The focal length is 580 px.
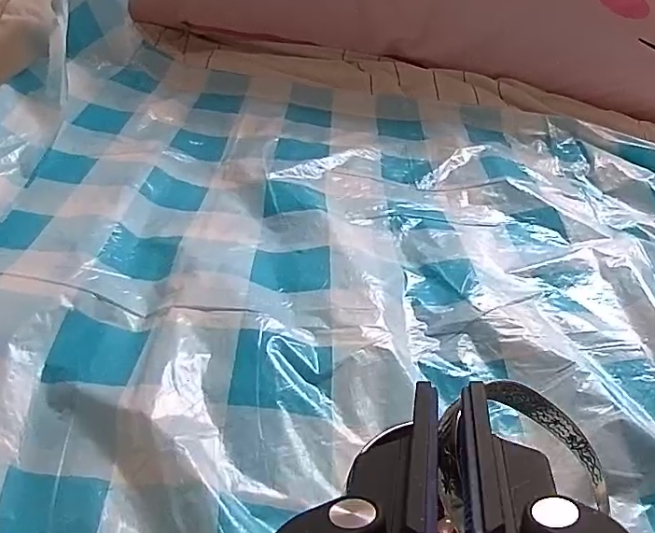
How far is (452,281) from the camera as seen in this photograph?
0.413 metres

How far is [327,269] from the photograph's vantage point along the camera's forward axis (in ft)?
1.334

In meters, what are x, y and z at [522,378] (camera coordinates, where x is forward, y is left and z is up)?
(0.334, -0.118, -0.070)

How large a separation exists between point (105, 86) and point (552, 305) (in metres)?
0.538

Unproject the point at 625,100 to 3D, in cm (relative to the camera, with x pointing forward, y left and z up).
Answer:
(78.2, -45.6, 26.2)

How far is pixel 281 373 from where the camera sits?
31.3cm

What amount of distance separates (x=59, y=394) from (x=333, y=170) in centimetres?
36.4

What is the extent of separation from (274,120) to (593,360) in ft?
1.481

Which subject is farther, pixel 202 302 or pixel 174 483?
pixel 202 302

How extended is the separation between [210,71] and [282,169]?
280 millimetres

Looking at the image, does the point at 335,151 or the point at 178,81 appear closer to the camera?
the point at 335,151

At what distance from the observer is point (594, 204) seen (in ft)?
1.887

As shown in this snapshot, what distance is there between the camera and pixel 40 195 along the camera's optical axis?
0.434 metres

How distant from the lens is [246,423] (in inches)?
11.11

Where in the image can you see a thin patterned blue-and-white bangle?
[561, 427]

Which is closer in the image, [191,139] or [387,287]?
[387,287]

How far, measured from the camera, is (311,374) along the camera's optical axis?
31.7 centimetres

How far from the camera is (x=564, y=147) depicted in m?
0.690
